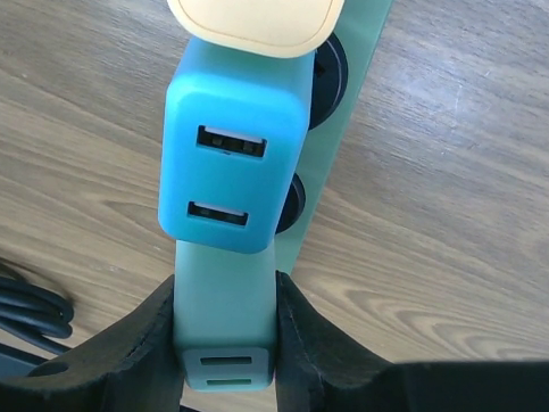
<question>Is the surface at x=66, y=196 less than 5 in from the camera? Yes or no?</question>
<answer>no</answer>
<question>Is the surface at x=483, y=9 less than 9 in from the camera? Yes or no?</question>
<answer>yes</answer>
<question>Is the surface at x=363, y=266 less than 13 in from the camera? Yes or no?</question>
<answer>yes</answer>
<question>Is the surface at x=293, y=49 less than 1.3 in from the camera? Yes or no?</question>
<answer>no</answer>
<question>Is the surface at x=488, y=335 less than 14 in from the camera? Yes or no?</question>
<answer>yes</answer>
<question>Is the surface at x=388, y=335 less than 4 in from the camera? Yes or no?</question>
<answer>no</answer>
